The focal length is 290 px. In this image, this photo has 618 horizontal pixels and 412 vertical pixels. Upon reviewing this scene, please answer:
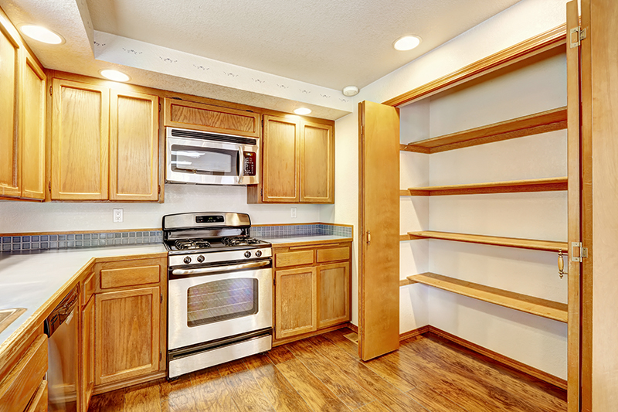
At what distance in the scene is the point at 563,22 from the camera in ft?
5.03

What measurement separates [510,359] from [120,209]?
3459mm

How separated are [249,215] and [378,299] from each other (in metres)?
1.55

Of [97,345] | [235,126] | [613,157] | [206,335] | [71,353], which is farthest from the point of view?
[235,126]

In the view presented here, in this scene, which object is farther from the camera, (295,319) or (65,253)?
(295,319)

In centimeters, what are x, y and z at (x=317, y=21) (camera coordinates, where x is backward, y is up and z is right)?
(-190, 121, 5)

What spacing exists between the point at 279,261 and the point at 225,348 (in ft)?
2.69

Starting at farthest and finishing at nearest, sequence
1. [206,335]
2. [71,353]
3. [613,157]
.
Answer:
[206,335], [71,353], [613,157]

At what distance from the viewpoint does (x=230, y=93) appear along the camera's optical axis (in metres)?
2.52

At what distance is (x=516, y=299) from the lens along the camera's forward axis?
215 cm

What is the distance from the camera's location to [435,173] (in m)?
2.99

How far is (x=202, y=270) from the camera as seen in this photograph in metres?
2.26

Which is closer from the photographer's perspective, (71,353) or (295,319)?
(71,353)

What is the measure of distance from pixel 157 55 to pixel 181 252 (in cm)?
147

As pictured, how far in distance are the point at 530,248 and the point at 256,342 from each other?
2194 mm

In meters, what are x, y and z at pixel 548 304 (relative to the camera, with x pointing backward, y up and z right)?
(-2.04, -0.69, 1.67)

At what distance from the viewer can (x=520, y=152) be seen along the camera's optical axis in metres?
2.29

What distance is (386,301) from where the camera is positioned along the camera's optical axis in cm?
253

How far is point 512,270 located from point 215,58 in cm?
293

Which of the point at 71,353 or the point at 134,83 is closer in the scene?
the point at 71,353

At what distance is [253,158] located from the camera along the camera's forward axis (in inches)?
111

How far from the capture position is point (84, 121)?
216 centimetres

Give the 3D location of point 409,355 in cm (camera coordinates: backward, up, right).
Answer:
(-252, -129, 86)
